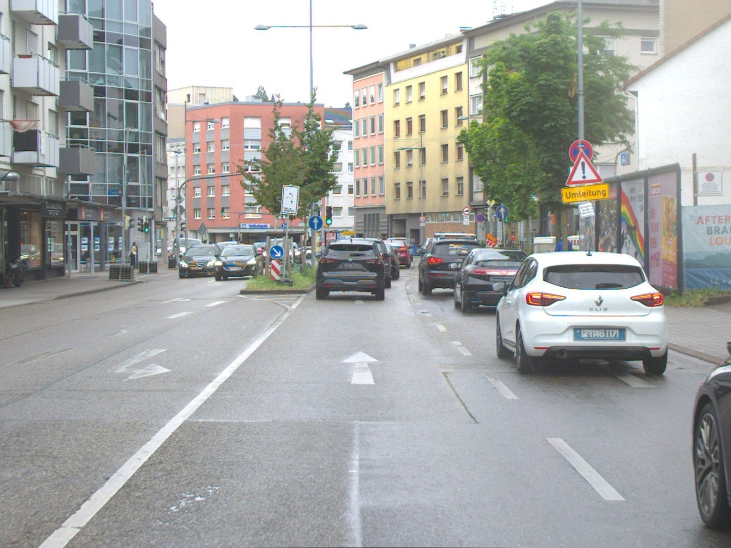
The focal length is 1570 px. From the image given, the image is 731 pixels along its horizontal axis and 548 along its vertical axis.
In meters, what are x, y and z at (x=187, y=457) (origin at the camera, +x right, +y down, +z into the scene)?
(-1.26, 1.28, 11.03)

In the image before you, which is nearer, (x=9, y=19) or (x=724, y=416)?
(x=724, y=416)

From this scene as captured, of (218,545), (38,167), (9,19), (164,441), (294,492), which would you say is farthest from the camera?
(38,167)

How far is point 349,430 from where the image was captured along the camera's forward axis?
41.9ft

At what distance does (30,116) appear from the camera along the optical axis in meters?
59.5

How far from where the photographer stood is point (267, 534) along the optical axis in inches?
327

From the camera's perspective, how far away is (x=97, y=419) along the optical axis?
43.4 ft

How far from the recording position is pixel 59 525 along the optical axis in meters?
8.41

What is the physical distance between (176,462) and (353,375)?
7.54 metres

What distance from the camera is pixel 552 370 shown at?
17773mm

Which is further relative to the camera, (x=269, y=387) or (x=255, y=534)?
(x=269, y=387)

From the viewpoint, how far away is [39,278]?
187ft

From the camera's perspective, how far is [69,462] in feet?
35.2

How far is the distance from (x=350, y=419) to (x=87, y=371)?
5752 millimetres

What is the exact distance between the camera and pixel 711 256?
109 feet

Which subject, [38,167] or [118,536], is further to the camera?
[38,167]

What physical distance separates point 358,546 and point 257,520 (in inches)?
31.9

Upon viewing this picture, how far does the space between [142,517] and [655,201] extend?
30723 mm

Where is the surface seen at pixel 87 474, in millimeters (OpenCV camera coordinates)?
(-1806, 1298, 10192)

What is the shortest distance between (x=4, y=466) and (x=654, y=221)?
29.1 m

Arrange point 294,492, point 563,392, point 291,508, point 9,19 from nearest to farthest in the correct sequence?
1. point 291,508
2. point 294,492
3. point 563,392
4. point 9,19

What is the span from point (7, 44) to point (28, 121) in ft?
11.2

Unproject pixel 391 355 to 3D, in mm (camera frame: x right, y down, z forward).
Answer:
(354, 1107, 21533)
